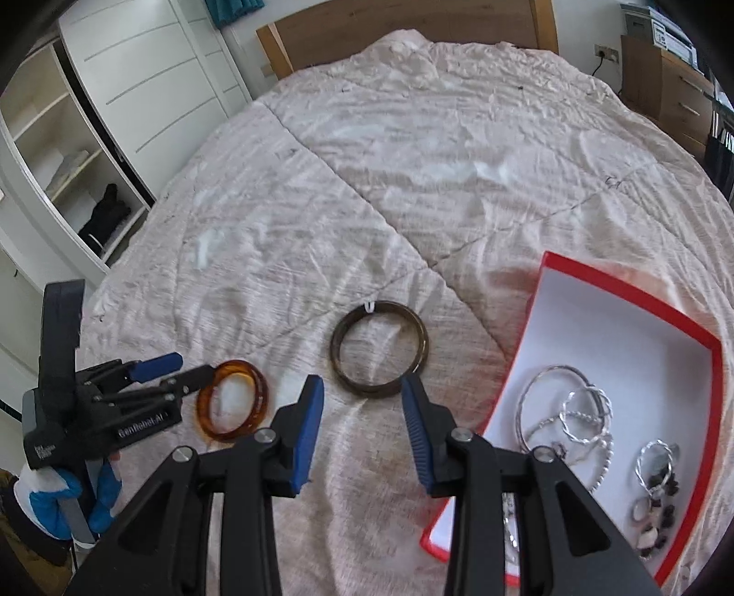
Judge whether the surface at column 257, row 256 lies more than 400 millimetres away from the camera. no
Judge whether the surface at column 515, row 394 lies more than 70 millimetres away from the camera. yes
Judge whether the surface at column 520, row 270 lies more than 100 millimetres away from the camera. yes
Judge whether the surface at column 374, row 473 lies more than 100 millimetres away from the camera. yes
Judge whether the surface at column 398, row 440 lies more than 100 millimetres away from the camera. yes
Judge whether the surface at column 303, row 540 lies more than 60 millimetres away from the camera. yes
